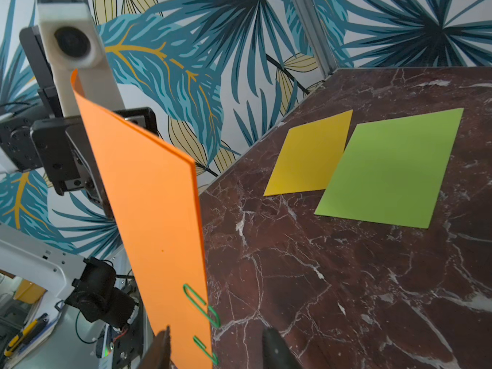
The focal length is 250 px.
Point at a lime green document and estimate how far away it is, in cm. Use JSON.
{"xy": [383, 188], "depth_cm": 36.6}
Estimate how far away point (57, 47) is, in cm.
16.7
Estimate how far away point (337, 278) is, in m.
0.326
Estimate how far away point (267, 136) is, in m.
0.688
